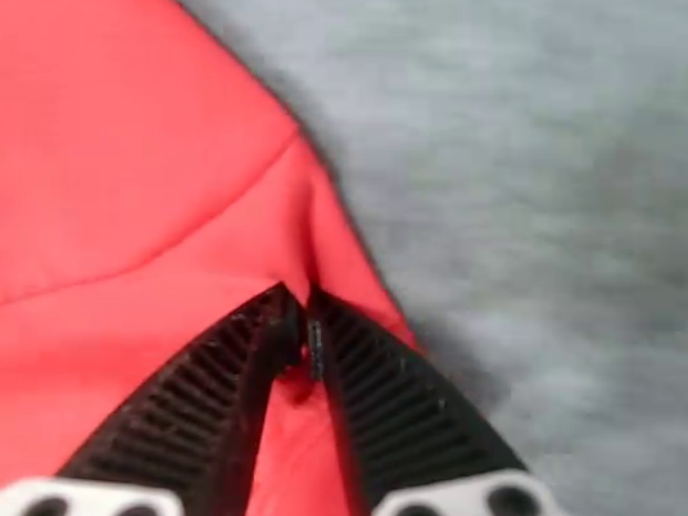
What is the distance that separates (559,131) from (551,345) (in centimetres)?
4.4

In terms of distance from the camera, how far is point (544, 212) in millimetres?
105

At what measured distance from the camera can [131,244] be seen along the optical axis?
0.13 metres

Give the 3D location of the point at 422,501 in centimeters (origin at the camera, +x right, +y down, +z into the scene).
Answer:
(1.0, 3.2, 7.7)

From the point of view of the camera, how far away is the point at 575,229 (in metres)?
0.11

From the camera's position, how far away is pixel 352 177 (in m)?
0.10

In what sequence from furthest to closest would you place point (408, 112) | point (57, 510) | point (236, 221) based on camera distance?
point (236, 221) > point (408, 112) > point (57, 510)

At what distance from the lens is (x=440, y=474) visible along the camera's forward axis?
8.6 centimetres

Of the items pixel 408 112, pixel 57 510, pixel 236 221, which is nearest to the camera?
pixel 57 510

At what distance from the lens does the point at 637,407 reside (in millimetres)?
124

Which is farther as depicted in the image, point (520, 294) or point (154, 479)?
point (520, 294)

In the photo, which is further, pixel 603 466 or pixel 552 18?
pixel 603 466

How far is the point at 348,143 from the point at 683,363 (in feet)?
0.26

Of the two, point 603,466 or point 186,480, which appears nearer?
point 186,480

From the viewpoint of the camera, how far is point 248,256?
4.89 inches

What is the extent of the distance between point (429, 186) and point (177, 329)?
0.07 metres

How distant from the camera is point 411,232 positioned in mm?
109

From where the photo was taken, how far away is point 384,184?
0.343 feet

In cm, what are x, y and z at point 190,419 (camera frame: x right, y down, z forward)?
(-2.5, 2.6, 9.3)

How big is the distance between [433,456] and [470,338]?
1.38 inches

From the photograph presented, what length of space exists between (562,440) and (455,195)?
62 millimetres

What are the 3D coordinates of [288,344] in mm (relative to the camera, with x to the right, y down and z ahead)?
(-12, 18, 121)

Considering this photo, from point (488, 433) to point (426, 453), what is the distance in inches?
0.41
